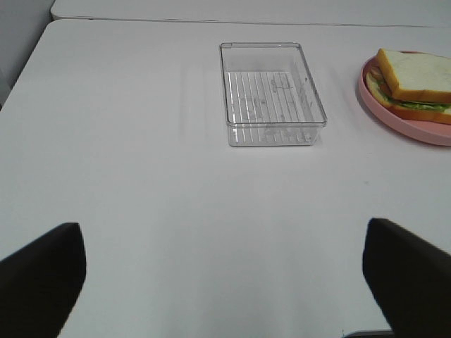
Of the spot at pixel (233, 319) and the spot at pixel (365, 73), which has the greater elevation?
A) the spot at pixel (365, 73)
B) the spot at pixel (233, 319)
A) the spot at pixel (365, 73)

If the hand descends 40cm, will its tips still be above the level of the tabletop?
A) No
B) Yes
A) No

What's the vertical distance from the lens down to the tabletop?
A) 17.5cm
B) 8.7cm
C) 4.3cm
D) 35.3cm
D) 35.3cm

